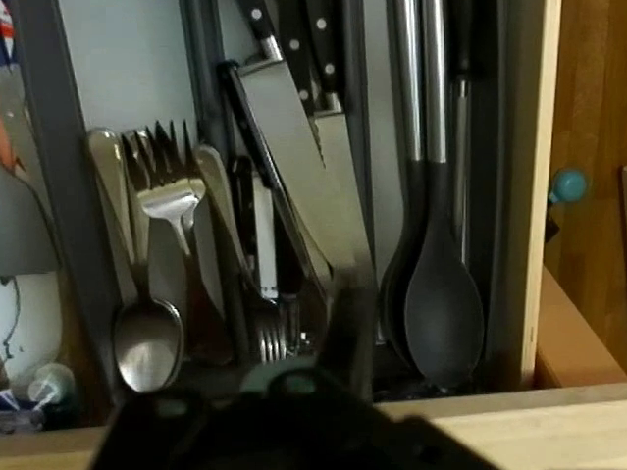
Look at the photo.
Can you estimate how far the spot at (194, 432) is from the spot at (267, 152) (centimeters)? Roughly is fine.
48 centimetres
What is the depth value of the spot at (192, 100) (centimeters)? Roughly is fine.
58 centimetres
Can you tell how far the spot at (352, 157) is from the camera (centimeters)? Roughly is fine.
59 centimetres
Which one is closer up, the spot at (560, 186) or the spot at (247, 3)?
the spot at (247, 3)
